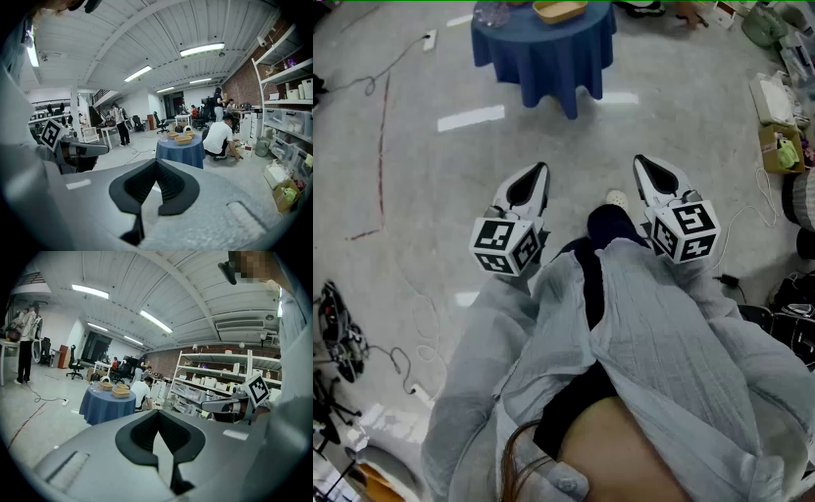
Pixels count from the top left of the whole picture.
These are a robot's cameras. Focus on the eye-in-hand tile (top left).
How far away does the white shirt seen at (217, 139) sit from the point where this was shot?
Around 98 centimetres.
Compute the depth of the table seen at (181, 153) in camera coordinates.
The depth is 58 centimetres.
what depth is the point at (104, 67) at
Around 183 centimetres.
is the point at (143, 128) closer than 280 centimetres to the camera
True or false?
false
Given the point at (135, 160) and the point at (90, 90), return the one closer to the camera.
The point at (135, 160), by the look of it.
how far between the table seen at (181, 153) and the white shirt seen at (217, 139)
Close to 88 centimetres.
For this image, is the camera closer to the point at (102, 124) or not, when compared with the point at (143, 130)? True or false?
true
